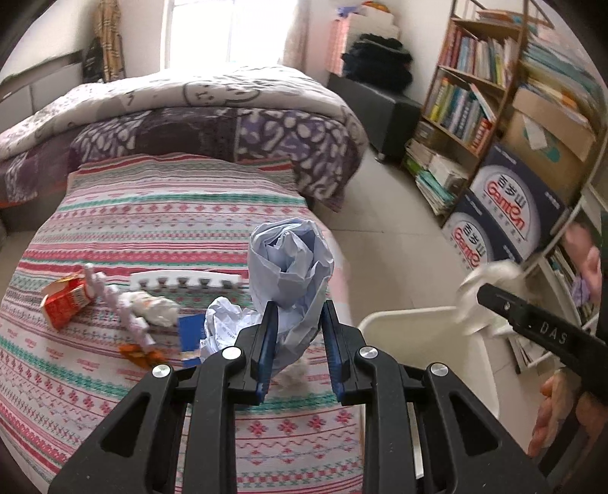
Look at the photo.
Question: Distance of the point at 148,81 from the lens, in metres?
Answer: ~0.490 m

Question: Report the depth value at the point at 195,80. In metres, please.
Answer: ~0.488 m

Question: how much behind the point at 339,341 is the point at 309,134
In metres, please.
Answer: ~0.411 m

Question: does the point at 353,400 exceed 0.03 m in distance from the camera
(yes/no)
Answer: yes

Question: What distance is the point at 401,67 from the camera at, in metres?
Answer: ~1.214 m

Question: Camera-to-point at 316,131 range, in metres?
Answer: ~0.497 m

Question: How far from the point at 148,81 is the point at 309,134, in metres?
Answer: ~0.590 m

